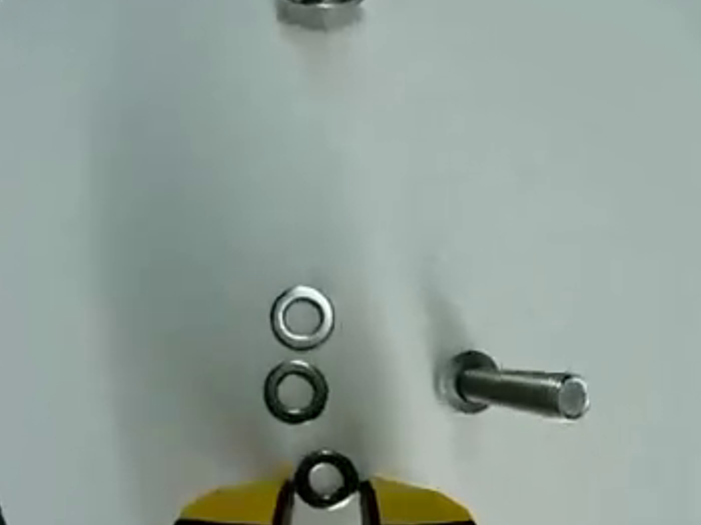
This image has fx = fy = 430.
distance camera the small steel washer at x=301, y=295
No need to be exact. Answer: 13 cm
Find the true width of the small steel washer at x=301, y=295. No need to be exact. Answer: 2 cm
